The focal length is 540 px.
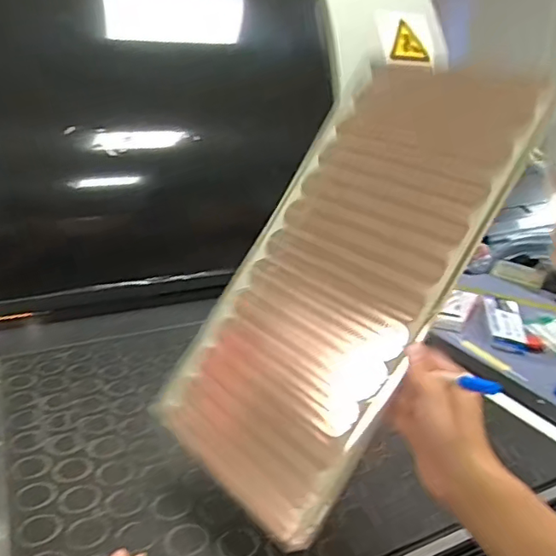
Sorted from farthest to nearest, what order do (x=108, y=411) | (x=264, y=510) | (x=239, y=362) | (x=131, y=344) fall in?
(x=131, y=344)
(x=108, y=411)
(x=239, y=362)
(x=264, y=510)

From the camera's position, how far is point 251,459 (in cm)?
52.3

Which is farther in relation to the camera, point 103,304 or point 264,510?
point 103,304

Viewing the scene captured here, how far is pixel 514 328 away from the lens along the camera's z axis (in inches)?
42.20

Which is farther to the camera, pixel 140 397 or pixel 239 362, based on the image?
pixel 140 397

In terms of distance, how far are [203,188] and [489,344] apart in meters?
0.76

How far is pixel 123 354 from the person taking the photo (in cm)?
93.2

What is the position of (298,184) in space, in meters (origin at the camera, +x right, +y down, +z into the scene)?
(0.024, -0.107, 0.638)

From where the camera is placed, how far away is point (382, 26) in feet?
4.35

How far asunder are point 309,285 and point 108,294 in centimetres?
94.2

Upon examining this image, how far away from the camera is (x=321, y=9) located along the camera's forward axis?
1310 mm

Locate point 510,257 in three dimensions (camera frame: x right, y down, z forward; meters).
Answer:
(0.881, -0.075, 2.020)

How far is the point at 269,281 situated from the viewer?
0.61 m

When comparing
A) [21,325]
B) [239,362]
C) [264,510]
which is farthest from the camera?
[21,325]

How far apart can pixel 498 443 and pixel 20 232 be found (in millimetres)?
1427

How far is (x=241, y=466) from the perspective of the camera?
0.52m

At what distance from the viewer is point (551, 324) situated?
1107 millimetres

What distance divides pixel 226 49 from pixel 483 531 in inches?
41.56

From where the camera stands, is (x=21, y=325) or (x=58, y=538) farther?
(x=21, y=325)

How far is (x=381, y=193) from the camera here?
57.7cm

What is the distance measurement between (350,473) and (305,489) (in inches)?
1.80

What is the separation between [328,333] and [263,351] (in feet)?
0.27

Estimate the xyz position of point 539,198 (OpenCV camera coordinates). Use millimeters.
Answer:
(1108, -333, 2273)
